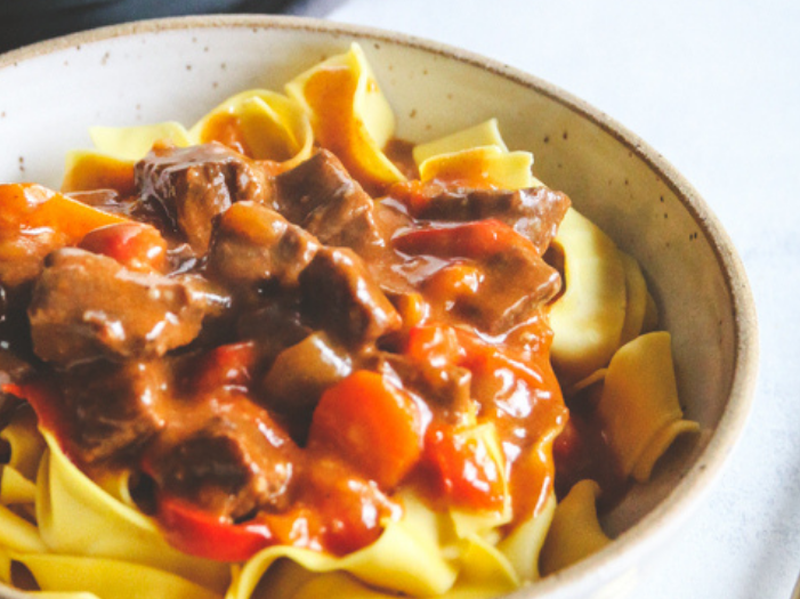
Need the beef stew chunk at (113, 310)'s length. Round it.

4 cm

